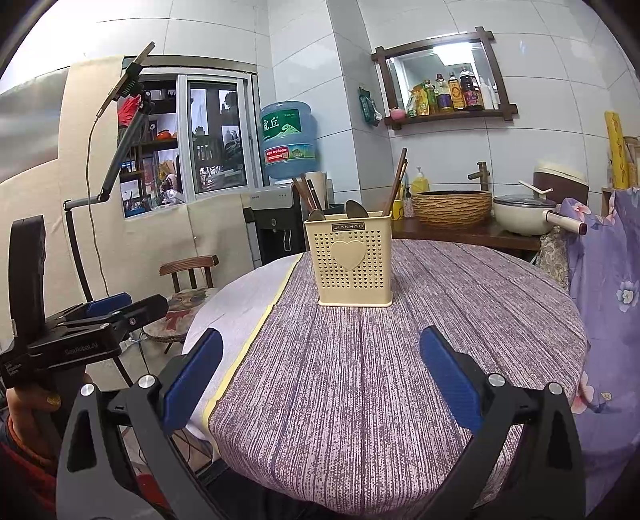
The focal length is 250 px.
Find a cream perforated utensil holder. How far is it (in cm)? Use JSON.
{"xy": [350, 250], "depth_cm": 39.1}
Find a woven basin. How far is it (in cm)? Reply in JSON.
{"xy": [436, 208], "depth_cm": 87.4}
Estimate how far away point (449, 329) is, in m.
0.307
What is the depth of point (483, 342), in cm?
26.0
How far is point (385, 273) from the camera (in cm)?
38.9
